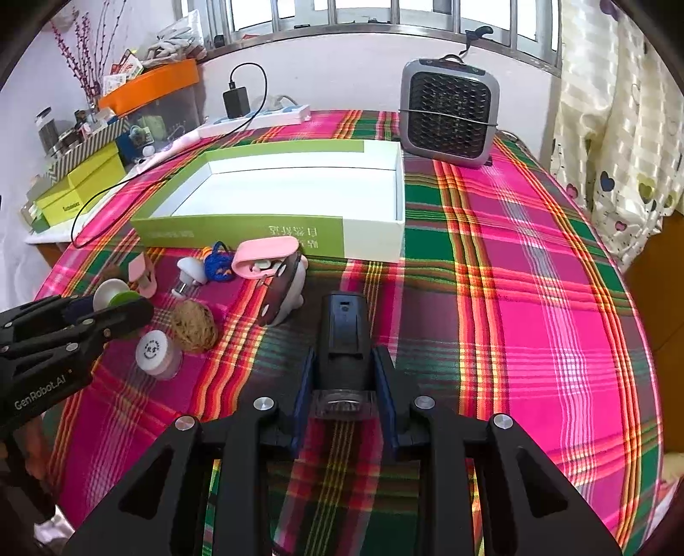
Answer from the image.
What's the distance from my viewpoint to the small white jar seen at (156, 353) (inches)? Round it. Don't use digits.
five inches

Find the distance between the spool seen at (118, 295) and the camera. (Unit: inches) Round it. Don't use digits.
five inches

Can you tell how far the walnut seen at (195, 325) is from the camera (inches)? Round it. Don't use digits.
five inches

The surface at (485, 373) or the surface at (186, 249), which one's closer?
the surface at (485, 373)

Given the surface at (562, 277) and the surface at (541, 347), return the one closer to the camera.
the surface at (541, 347)

